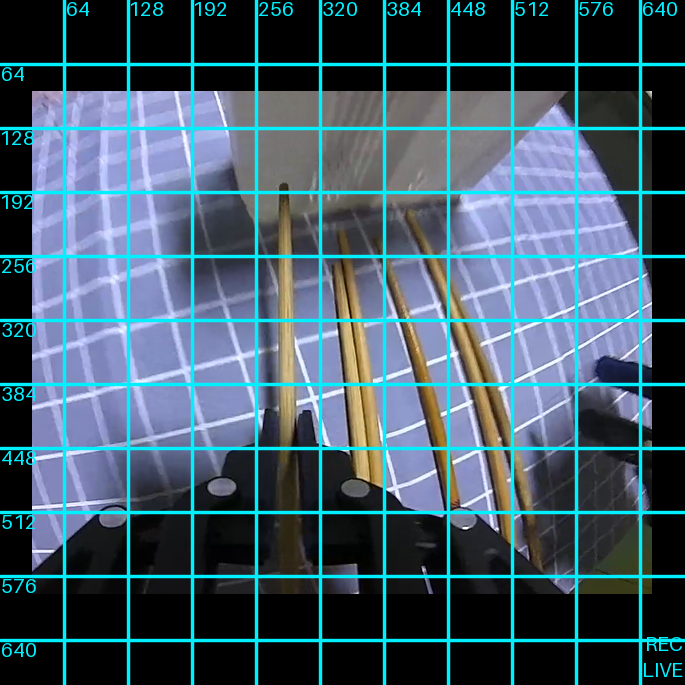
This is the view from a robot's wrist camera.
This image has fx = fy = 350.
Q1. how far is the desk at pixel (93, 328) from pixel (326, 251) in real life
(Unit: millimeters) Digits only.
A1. 120

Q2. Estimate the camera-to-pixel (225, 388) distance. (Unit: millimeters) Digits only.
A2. 144

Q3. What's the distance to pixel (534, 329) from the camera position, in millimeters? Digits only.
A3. 186

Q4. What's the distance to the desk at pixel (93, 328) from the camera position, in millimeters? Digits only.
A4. 133

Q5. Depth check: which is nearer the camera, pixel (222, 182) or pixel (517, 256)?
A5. pixel (222, 182)

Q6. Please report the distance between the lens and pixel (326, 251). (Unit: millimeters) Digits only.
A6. 163

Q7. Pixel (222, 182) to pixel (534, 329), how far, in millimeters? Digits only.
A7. 195

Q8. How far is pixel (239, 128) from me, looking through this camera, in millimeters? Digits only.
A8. 85

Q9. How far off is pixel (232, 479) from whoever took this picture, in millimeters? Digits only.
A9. 83

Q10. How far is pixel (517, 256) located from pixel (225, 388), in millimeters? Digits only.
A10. 183

